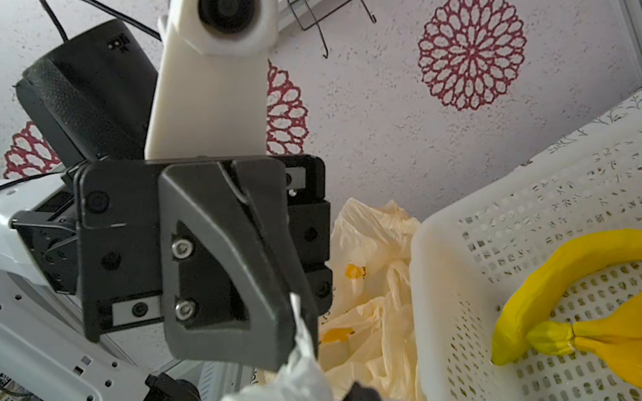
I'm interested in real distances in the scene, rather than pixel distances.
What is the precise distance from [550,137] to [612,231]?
1.096 feet

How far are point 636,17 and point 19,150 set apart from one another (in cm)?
96.3

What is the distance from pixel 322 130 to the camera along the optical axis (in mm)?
686

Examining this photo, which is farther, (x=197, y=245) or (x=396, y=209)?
(x=396, y=209)

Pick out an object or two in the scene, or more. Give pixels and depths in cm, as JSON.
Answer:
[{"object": "white basket", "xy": [459, 326], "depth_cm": 40.8}]

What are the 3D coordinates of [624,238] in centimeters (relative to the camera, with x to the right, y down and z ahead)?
(29.1, 3.3, 40.3)

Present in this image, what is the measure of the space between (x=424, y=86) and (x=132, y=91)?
54.0cm

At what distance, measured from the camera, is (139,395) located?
44.0 cm

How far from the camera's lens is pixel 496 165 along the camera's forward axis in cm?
72.2

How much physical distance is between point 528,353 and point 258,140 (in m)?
0.349

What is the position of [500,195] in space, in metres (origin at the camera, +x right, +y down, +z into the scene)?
(0.193, -0.007, 0.454)

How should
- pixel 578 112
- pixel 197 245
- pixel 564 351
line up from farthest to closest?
1. pixel 578 112
2. pixel 564 351
3. pixel 197 245

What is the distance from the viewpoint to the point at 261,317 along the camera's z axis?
0.416 ft

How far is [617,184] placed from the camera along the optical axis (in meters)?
0.424

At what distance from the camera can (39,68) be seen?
7.73 inches

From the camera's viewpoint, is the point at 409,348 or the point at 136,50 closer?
the point at 136,50

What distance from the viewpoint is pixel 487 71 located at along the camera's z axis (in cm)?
66.1

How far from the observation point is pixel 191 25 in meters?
0.146
